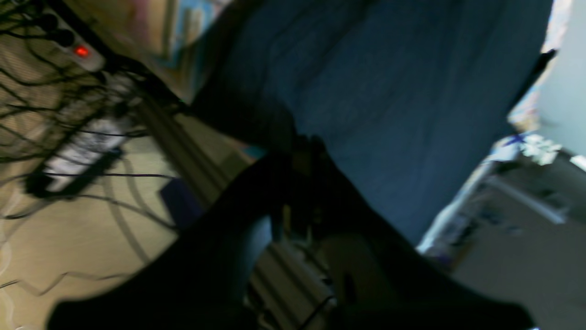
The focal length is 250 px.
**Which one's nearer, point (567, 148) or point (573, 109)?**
Point (573, 109)

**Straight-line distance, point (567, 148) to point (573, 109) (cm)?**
21 centimetres

